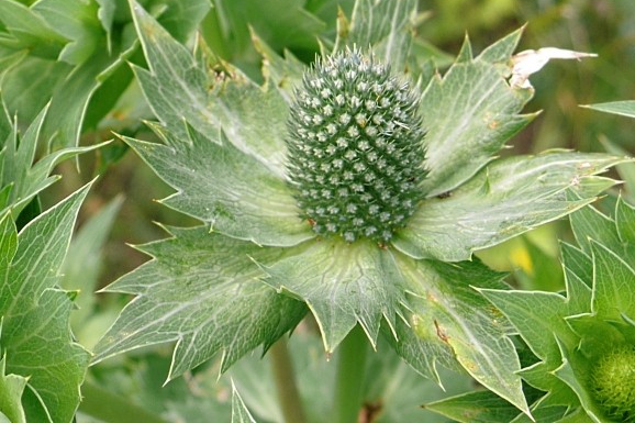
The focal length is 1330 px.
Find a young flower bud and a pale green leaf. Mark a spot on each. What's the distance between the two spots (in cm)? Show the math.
Young flower bud: at (356, 148), depth ≈ 25.2 cm
Pale green leaf: at (504, 202), depth ≈ 24.3 cm
Offset in the image plane ≈ 2.9 cm
Depth offset = 25.2 − 24.3 = 0.9 cm
Total distance = √(offset in the image plane² + depth offset²) = √(2.9² + 0.9²) = 3.0 cm
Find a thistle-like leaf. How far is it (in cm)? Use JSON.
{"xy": [200, 300], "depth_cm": 23.7}
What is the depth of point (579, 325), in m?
0.22
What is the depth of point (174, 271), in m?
0.24
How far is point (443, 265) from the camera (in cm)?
24.5
